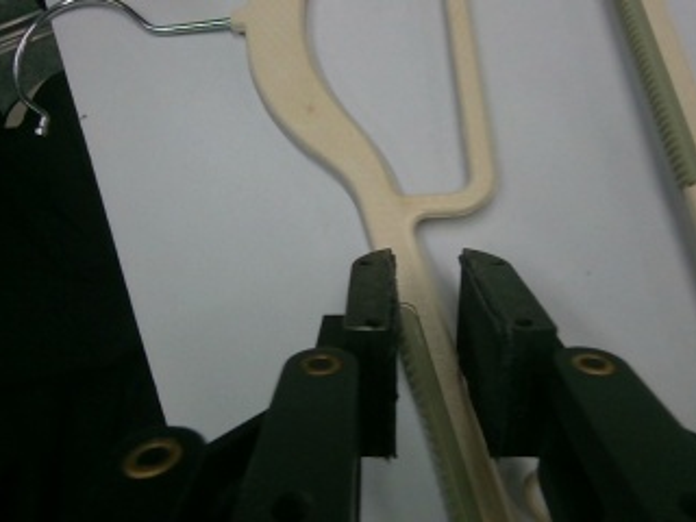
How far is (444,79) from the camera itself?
0.127m

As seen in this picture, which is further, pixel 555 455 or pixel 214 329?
pixel 214 329

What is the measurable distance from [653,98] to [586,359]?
0.268 feet

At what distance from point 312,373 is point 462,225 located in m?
0.051

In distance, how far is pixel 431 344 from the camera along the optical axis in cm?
9.1

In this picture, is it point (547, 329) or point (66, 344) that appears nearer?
point (547, 329)

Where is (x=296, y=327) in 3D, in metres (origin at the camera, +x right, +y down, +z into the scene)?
(-0.010, 0.013, 0.097)

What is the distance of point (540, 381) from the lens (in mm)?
70

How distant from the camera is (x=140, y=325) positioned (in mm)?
102

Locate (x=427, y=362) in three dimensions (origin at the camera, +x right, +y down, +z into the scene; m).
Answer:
(0.015, 0.019, 0.090)

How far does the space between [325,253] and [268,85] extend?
0.183 feet

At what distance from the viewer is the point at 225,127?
129mm

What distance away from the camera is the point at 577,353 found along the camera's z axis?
0.068 meters

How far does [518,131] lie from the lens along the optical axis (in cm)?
11.4

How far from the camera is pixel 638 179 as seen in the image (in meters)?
0.101

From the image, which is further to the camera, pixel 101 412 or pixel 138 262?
pixel 101 412

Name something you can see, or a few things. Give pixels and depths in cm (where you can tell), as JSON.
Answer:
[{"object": "white counter", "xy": [231, 272], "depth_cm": 10.3}, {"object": "cream hanger", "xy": [381, 185]}]

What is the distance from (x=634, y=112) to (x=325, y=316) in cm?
9.2
